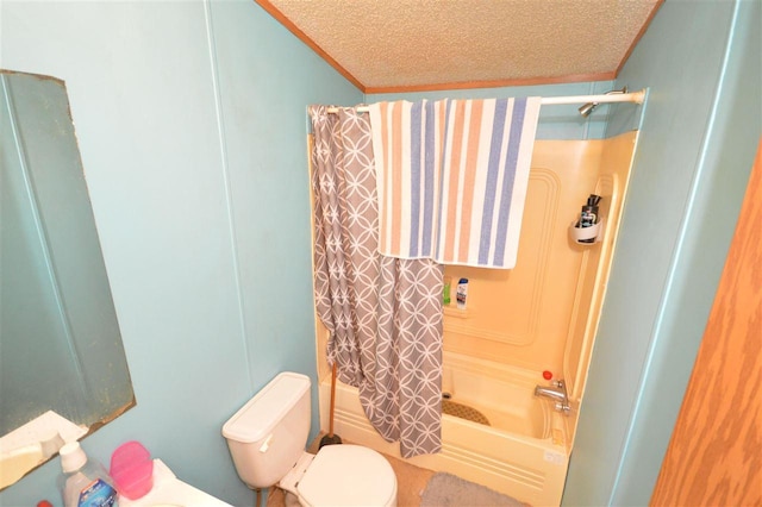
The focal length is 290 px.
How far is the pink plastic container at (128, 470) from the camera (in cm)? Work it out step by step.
Endpoints: (132, 440), (132, 500)
True size ≈ 16.3 cm
Apparent size = 500 − 440 = 60 px
Distance = focal length × true size ÷ apparent size = 290 × 16.3 ÷ 60 = 78.8 cm
